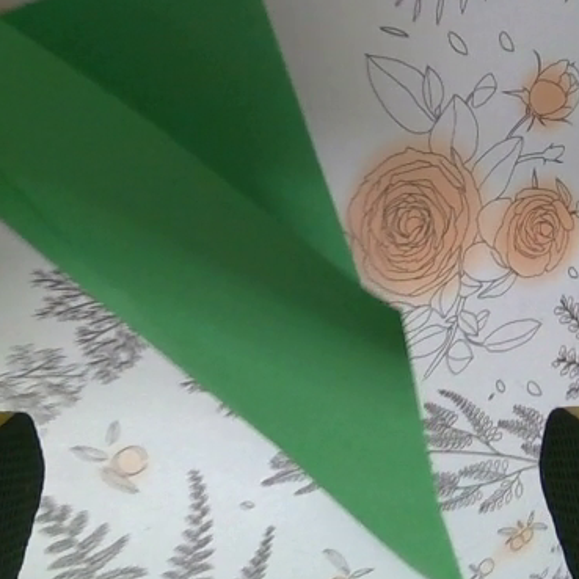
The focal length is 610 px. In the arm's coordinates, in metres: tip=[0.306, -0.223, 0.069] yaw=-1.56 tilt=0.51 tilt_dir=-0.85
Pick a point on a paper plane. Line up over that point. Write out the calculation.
Paper plane: at (148, 198)
Spot straight below the gripper: (209, 348)
Gap right in the image ≈ -0.013 m
Gap up in the image ≈ 0.034 m
Image right, in the arm's axes = (cos(yaw), sin(yaw)) = (cos(-1.56), sin(-1.56)) = (0.011, -1.000)
Image up, in the arm's axes = (-sin(yaw), cos(yaw)) = (1.000, 0.011)
Move = gap right × image right + gap up × image up = -0.013 × (0.011, -1.000) + 0.034 × (1.000, 0.011) = (0.034, 0.013) m
Goal = tip + move = (0.306, -0.223) + (0.034, 0.013) = (0.340, -0.210) m
Distance to move = √(0.034² + 0.013²) = 0.036 m
Lined up before moving (within 0.02 m)? 0.036 ≥ 0.02, so no
